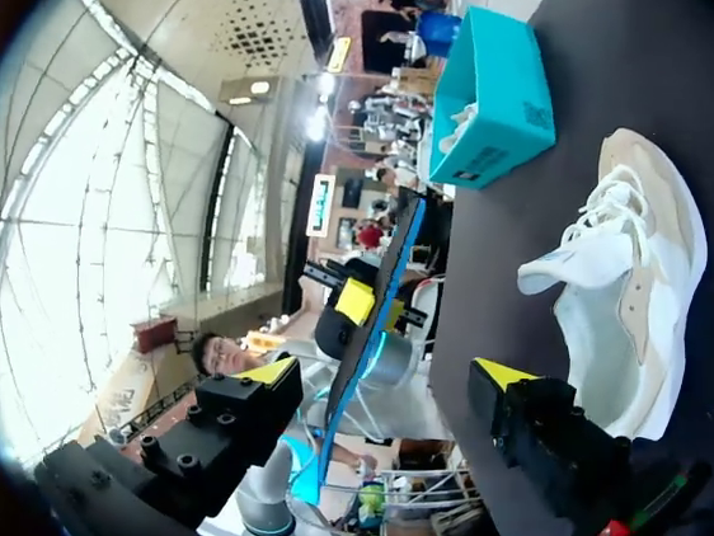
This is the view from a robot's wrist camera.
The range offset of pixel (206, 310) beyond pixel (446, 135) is 5.1 meters.
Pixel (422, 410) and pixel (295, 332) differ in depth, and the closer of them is pixel (422, 410).
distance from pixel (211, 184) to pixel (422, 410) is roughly 6.6 meters
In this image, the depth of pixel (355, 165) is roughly 6.7 meters.
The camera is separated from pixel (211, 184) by 5.6 meters.
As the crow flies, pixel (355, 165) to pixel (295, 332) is 4.5 meters.
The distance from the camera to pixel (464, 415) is 0.5 meters.
